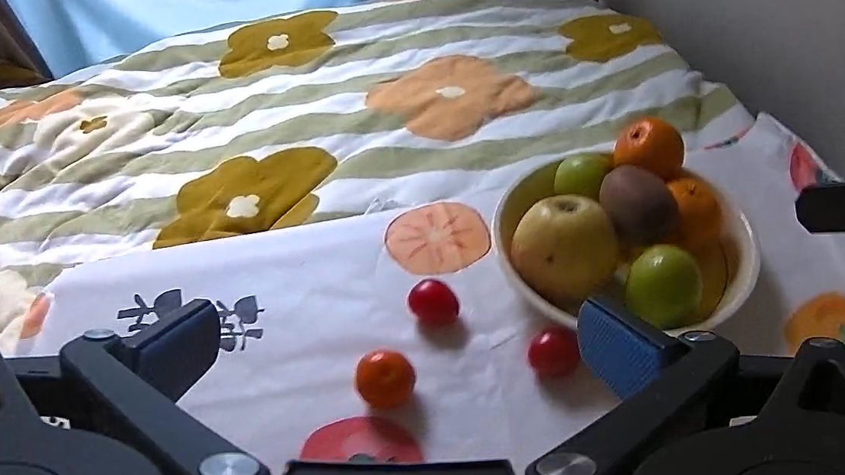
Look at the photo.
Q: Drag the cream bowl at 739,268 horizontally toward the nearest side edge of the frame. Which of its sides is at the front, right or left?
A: Right.
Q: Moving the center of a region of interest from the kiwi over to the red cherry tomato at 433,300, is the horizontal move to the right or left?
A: Left.
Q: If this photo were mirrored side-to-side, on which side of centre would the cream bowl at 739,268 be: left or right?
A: Left.
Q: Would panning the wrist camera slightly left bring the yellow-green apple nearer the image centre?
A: No.
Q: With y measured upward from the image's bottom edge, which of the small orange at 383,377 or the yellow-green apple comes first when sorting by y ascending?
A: The small orange.
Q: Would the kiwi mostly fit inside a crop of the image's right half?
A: Yes.
